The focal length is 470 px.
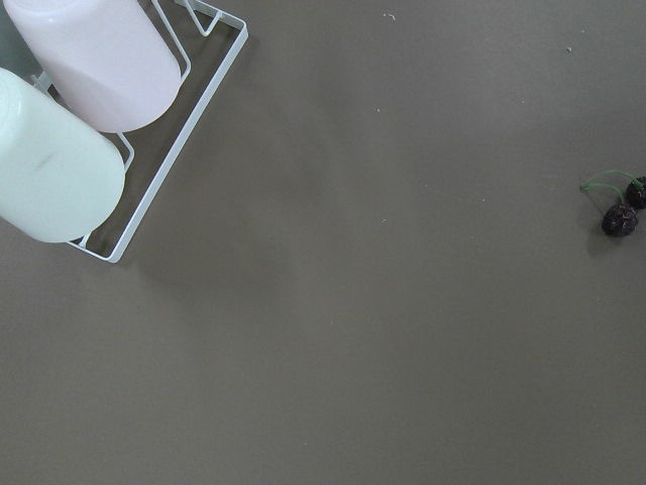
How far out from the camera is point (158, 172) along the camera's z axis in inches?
14.43

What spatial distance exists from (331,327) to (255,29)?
0.866 feet

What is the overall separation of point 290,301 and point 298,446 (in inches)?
4.10

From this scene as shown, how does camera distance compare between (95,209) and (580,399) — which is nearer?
(95,209)

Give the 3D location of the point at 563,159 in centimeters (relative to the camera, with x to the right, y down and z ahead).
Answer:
(20.0, -7.2, 39.1)

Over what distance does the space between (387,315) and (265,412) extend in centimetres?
11.5

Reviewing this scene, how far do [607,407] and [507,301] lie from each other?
10.6cm

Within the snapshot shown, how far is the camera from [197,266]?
0.364 metres

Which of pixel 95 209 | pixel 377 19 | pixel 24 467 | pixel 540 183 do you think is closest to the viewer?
pixel 95 209

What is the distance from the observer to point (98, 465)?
332 millimetres

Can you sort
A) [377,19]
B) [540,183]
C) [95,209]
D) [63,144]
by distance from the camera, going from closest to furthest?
[63,144] < [95,209] < [540,183] < [377,19]

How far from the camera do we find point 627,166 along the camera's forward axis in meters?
0.392

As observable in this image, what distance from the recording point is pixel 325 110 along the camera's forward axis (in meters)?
0.395

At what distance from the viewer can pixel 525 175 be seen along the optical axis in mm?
388

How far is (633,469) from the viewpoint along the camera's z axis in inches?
13.45

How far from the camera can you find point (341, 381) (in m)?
0.349

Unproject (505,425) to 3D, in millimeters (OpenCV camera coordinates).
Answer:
(134, 133, 346)

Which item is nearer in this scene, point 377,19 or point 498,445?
point 498,445

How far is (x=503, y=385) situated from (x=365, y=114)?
24.0cm

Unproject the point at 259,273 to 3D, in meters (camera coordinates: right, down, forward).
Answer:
(-0.049, 0.022, 0.364)

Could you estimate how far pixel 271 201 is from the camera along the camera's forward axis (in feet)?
1.236

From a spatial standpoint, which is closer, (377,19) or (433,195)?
(433,195)

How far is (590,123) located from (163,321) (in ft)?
1.269
